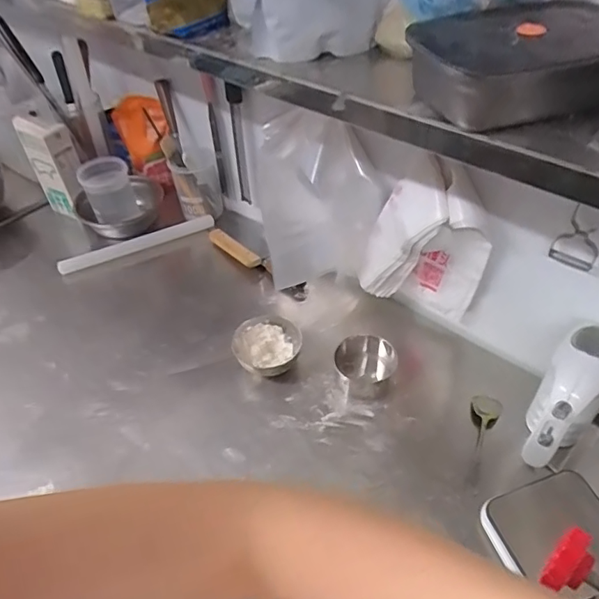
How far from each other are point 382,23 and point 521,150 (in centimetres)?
22.6

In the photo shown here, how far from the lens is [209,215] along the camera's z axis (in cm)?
112.5

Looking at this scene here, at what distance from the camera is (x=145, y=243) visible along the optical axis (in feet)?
3.603

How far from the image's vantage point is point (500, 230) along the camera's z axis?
0.703m

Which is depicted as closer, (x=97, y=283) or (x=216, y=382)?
(x=216, y=382)

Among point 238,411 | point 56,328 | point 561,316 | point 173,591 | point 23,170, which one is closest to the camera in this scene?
point 173,591

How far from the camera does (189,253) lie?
1.114 meters

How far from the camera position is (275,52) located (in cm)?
57.1

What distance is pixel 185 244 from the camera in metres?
1.121

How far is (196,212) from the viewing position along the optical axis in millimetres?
1135

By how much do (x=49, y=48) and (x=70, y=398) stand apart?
82.1 centimetres

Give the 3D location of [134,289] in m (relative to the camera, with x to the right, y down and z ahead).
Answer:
(-0.346, -0.020, 1.089)

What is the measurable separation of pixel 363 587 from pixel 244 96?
83.0 cm

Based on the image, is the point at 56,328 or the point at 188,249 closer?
the point at 56,328

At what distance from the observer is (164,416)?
80.9 centimetres

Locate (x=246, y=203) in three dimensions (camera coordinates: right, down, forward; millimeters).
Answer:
(-108, -197, 1080)

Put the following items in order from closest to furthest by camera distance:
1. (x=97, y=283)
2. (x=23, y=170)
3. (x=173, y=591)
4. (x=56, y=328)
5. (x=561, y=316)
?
(x=173, y=591) < (x=561, y=316) < (x=56, y=328) < (x=97, y=283) < (x=23, y=170)

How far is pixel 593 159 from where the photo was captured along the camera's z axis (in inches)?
15.35

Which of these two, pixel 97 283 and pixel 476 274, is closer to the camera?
pixel 476 274

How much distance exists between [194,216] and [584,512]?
35.42 inches

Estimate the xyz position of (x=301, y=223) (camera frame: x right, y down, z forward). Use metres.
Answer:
(0.003, -0.125, 0.865)

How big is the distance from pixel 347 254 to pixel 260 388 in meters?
0.271

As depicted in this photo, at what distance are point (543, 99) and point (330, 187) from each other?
436 millimetres
